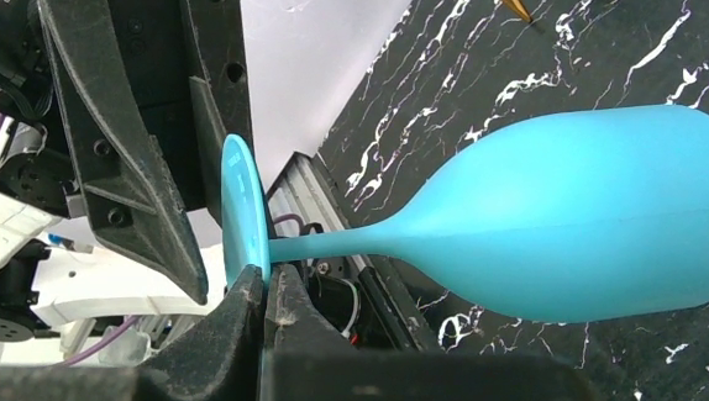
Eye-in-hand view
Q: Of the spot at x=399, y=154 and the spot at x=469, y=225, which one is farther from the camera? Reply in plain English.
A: The spot at x=399, y=154, by depth.
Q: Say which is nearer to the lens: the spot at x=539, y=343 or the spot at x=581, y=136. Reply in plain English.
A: The spot at x=581, y=136 is the nearer one.
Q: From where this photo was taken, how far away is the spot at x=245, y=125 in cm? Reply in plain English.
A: The camera is 20.3 centimetres from the spot at x=245, y=125.
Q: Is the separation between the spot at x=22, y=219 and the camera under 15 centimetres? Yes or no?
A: No
